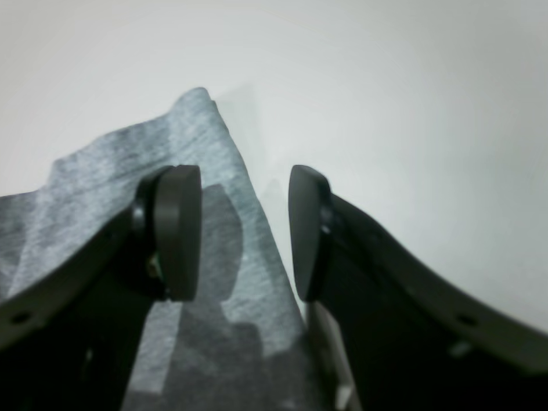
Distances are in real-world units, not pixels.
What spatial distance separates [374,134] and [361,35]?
0.040 m

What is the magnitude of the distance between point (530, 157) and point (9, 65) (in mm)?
228

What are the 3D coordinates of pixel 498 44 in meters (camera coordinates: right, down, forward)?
(0.077, -0.055, 0.112)

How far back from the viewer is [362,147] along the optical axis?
11.4 centimetres

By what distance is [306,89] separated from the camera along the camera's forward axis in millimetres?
122

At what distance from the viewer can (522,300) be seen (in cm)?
9.7

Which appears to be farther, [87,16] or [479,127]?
[87,16]

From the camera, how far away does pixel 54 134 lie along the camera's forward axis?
0.142 metres

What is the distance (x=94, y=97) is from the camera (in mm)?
141

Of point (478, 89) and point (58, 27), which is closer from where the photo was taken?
point (478, 89)

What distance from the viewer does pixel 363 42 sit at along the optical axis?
0.121 metres

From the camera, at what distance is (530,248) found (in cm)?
9.9

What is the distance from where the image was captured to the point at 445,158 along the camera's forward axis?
0.109 m

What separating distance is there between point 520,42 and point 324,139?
0.073m

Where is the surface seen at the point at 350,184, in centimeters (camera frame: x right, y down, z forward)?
(2.7, -0.7, 11.3)

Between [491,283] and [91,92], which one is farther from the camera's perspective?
[91,92]

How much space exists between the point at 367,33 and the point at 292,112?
4.1cm

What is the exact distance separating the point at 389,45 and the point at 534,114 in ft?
0.174

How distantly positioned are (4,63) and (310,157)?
0.165m

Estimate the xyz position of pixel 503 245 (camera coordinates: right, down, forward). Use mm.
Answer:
(71, 13, 101)

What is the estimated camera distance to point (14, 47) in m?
0.156
